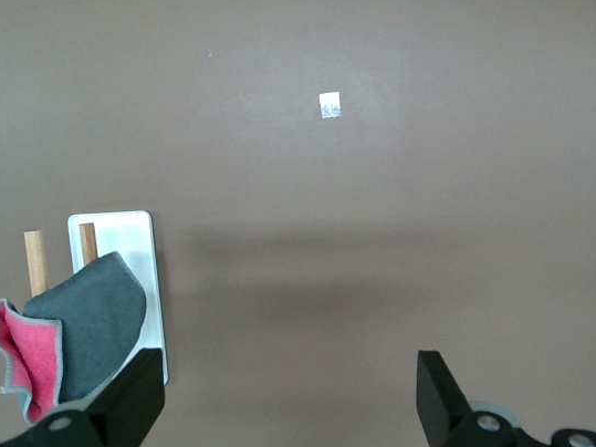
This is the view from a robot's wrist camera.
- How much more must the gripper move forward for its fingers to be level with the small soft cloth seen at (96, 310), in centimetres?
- 28.0 cm along the approach axis.
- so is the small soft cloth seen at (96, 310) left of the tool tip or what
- Yep
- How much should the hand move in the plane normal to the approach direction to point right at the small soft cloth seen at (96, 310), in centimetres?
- Shift 22.7 cm to the left and 8.4 cm down.
